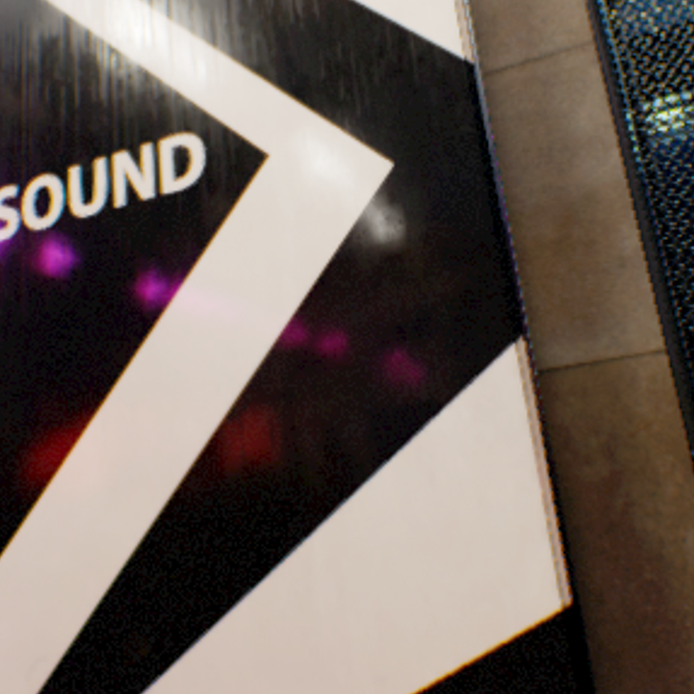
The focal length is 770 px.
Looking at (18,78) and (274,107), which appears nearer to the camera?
(274,107)

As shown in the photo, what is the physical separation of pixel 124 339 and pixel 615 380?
217cm

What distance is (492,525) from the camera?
2.75 metres

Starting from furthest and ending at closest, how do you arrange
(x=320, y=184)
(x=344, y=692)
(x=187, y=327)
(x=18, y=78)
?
(x=18, y=78) → (x=187, y=327) → (x=320, y=184) → (x=344, y=692)

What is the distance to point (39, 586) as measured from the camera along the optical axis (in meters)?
3.54

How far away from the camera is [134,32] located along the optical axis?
3632 millimetres

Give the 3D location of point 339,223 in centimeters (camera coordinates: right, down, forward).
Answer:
(-2, -51, 309)

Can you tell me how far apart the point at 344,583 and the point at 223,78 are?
2.16 m

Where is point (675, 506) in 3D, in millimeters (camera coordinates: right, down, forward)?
(1387, 646, 3292)

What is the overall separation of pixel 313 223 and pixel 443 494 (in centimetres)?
117

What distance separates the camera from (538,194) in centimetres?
362

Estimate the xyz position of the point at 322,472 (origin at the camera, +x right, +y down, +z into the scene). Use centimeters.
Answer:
(-8, 45, 303)

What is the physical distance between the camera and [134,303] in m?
3.48

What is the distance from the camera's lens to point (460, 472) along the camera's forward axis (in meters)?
2.81

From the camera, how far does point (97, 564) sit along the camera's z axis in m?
3.43

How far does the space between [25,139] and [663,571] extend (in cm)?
356

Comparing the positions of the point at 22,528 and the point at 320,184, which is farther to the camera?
the point at 22,528

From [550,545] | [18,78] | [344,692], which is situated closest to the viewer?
[550,545]

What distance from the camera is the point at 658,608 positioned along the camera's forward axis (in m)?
3.30

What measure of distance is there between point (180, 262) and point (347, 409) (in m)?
1.02

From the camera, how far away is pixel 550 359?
140 inches

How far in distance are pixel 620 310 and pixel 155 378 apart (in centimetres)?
205
